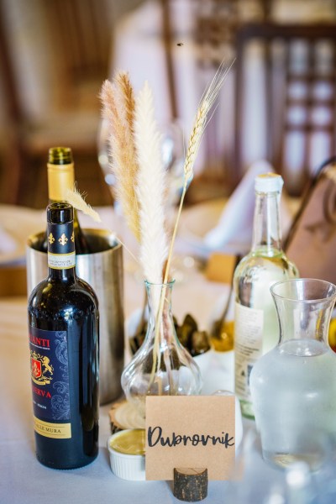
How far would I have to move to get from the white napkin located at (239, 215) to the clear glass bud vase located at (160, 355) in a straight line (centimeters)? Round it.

Roughly 74 cm.

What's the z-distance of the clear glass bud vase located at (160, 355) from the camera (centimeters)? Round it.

Roughly 136 cm.

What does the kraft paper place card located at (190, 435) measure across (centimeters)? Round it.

Roughly 10 cm.

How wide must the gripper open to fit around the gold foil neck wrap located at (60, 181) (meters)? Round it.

Roughly 0.03 m.

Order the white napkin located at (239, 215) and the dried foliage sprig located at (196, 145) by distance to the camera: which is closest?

The dried foliage sprig.

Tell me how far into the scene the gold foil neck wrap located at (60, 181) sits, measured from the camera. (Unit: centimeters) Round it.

Roughly 142 cm.

